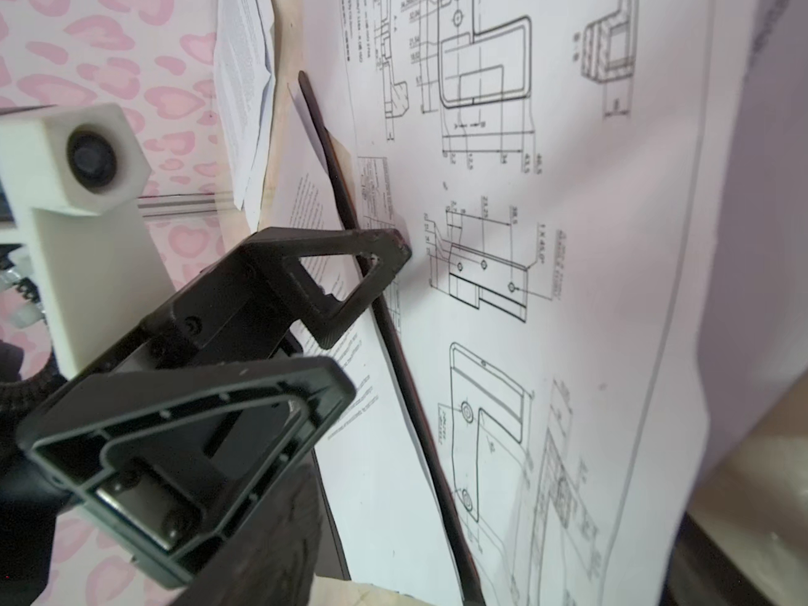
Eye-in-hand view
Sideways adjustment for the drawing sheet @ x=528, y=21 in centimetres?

Right 1.9 cm.

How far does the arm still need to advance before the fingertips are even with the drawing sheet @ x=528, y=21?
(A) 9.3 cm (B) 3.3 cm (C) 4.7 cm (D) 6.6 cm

(D) 6.6 cm

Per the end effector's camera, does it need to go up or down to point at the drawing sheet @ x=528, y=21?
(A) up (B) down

(A) up

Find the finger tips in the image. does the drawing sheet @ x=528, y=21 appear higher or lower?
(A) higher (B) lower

(A) higher

